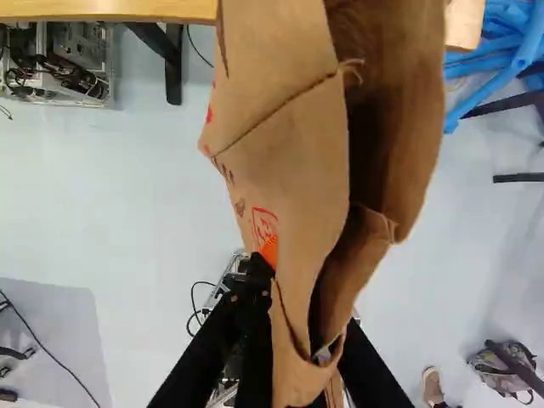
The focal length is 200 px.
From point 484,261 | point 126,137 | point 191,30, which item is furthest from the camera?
point 484,261

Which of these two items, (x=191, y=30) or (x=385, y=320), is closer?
(x=191, y=30)

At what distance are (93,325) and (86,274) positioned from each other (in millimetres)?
384

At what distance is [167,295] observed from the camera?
133.7 centimetres

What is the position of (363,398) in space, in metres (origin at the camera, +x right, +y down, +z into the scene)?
(0.036, 0.080, 0.086)

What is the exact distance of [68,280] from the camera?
1.328 metres

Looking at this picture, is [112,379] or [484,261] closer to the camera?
[484,261]

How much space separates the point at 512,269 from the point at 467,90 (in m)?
1.163

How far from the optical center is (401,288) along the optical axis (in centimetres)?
130.9

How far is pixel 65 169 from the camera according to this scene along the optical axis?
1.182 meters

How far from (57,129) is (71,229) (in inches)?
23.56

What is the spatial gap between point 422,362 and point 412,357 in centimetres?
9.4

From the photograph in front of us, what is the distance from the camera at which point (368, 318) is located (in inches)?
53.32

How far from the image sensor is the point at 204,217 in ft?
4.010

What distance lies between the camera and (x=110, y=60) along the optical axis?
1.000m

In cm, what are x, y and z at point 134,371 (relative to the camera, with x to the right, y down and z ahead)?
(-105.8, 116.4, 146.5)

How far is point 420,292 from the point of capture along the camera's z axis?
1316 mm

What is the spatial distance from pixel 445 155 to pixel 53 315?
2.745 m

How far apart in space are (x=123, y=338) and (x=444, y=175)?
2330 mm

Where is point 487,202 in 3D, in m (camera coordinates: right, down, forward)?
(1.239, -0.056, 1.188)

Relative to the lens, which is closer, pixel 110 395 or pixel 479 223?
pixel 479 223

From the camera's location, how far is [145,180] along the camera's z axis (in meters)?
1.185

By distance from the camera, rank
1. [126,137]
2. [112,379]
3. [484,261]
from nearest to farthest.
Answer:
1. [126,137]
2. [484,261]
3. [112,379]
